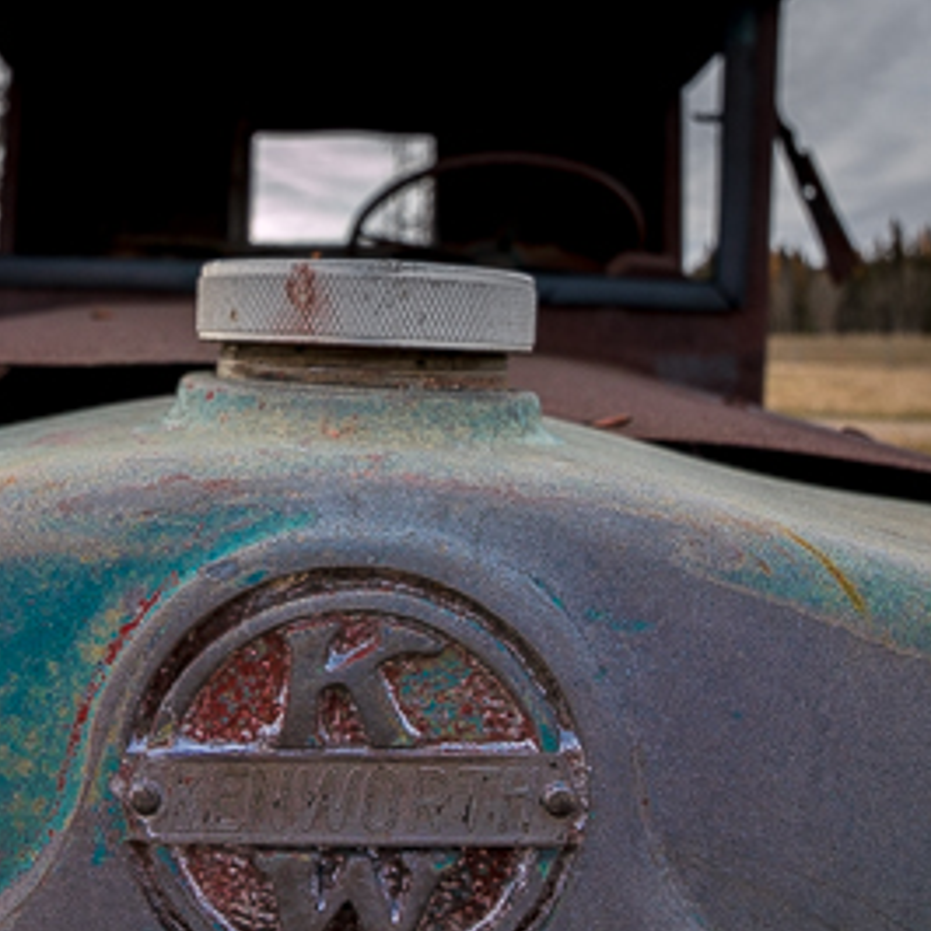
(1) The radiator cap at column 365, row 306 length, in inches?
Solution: 3.4 inches
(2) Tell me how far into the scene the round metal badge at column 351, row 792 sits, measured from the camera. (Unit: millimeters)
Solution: 345 millimeters
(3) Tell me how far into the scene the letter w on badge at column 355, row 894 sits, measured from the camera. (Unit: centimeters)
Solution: 34.6 centimeters
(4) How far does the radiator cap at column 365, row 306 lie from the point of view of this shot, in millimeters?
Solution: 387 millimeters
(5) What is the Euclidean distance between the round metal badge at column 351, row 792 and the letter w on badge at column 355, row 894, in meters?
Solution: 0.023 meters
